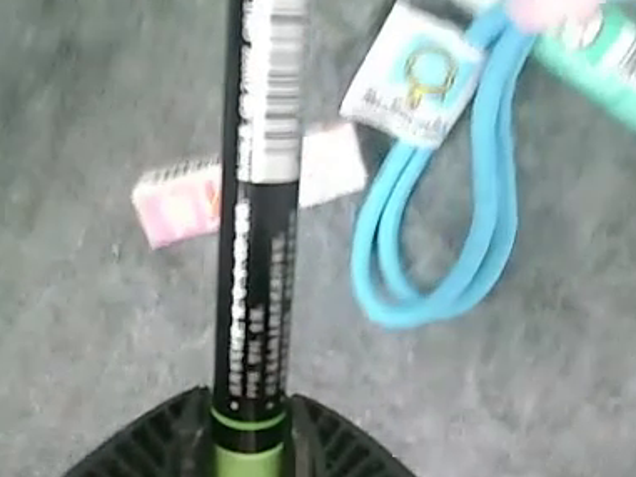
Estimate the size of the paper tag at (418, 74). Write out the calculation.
True size ≈ 3.0 cm
Endpoints: (389, 134), (445, 22)
Size in pixels = √((445 − 389)² + (134 − 22)²) = 125 px
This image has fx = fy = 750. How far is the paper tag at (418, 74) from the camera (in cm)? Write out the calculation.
Distance = focal length × true size / size in pixels = 750 × 3.0 / 125 = 18.0 cm
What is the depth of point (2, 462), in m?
0.246
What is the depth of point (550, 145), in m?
0.204
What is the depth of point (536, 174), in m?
0.207
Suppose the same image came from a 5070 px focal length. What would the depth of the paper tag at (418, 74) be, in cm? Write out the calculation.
Distance = focal length × true size / size in pixels = 5070 × 3.0 / 125 = 121.7 cm
